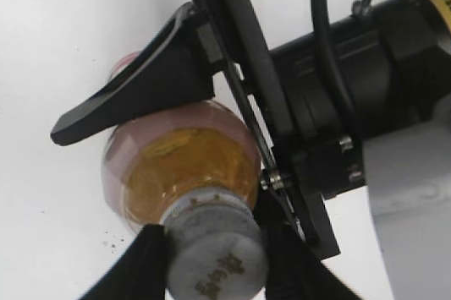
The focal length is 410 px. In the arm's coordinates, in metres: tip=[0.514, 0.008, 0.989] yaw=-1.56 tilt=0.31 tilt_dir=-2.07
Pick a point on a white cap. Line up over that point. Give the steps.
White cap: at (218, 267)
Going straight down, the gripper lands at: (218, 258)
Error right in the image ≈ -0.003 m
Error up in the image ≈ 0.005 m, ignoring height (the point only appears below the landing spot because of the viewpoint)
Image right, in the arm's axes = (cos(yaw), sin(yaw)) = (cos(-1.56), sin(-1.56)) = (0.011, -1.000)
Image up, in the arm's axes = (-sin(yaw), cos(yaw)) = (1.000, 0.011)
Move = error right × image right + error up × image up = -0.003 × (0.011, -1.000) + 0.005 × (1.000, 0.011) = (0.005, 0.003) m
Goal = tip + move = (0.514, 0.008) + (0.005, 0.003) = (0.519, 0.011) m
Length of the move = √(0.005² + 0.003²) = 0.006 m
Lined up to begin with (within 0.02 m)? 0.006 < 0.02, so yes
